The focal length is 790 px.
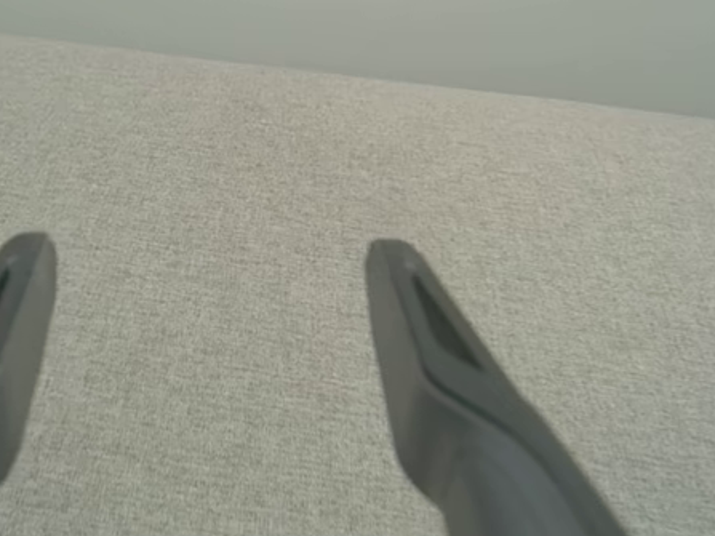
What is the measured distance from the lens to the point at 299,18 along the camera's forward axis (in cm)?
63.5

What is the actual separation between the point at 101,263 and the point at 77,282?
1.3 centimetres

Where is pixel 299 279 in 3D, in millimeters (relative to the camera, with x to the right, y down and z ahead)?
(-22, 4, 304)

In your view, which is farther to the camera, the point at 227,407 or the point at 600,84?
the point at 600,84

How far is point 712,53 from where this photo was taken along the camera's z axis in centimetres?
66.4

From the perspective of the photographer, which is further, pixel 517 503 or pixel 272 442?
pixel 272 442

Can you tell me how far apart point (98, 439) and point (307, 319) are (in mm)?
88

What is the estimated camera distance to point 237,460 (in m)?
0.244

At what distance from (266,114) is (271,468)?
20.7 centimetres

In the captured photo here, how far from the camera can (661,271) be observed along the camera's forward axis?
0.359m

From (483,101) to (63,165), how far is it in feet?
0.820

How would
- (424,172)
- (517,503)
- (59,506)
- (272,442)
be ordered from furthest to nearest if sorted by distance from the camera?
(424,172), (272,442), (59,506), (517,503)

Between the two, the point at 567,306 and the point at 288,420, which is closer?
the point at 288,420

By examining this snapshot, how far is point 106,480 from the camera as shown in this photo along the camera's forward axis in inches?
9.01

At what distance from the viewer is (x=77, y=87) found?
0.384 meters

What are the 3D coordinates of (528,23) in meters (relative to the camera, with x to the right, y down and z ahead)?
(0.133, -0.193, 0.644)

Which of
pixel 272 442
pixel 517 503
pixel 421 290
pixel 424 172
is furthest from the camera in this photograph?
pixel 424 172

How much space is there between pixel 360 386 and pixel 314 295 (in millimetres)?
43

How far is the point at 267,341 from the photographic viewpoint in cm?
27.9

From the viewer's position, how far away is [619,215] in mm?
385

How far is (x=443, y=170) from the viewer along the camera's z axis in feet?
1.257

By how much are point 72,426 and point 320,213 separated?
0.470ft

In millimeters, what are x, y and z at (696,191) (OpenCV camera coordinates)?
(159, -38, 417)
